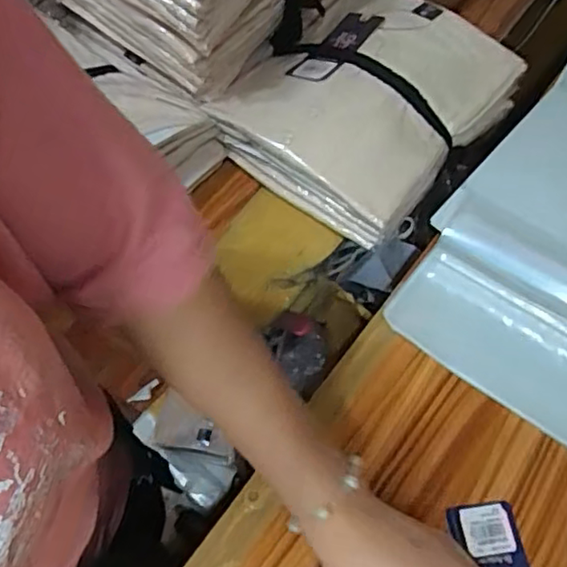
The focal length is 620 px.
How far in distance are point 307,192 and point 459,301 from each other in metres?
0.172

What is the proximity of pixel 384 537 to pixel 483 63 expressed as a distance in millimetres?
450

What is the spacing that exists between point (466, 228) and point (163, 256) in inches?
12.93

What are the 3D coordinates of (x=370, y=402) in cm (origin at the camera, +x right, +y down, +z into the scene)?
(7.0, 9.6, 50.6)

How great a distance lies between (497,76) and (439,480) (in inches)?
14.96

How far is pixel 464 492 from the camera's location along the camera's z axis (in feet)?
1.553

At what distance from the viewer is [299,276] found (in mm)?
564

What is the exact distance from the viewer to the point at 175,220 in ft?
1.086

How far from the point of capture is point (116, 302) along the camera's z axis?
1.122 ft

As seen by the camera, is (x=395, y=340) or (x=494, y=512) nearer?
(x=494, y=512)

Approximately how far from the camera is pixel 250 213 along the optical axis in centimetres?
60.6

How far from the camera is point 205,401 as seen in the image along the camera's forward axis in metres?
0.374

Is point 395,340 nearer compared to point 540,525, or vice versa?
point 540,525

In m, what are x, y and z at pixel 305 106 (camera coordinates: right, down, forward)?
(0.020, -0.163, 0.562)

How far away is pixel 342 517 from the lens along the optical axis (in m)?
0.367

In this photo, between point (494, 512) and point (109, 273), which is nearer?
point (109, 273)

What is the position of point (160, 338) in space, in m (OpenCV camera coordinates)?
(-0.070, 0.031, 0.354)

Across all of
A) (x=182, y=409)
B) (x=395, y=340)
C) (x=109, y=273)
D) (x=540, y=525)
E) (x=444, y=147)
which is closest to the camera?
(x=109, y=273)

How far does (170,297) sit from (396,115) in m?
0.321

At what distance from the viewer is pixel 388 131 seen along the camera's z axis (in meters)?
0.553

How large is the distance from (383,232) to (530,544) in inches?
10.37

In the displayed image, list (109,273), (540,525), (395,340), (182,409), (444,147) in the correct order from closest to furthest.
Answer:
(109,273) < (540,525) < (395,340) < (444,147) < (182,409)

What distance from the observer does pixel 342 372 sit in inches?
20.37
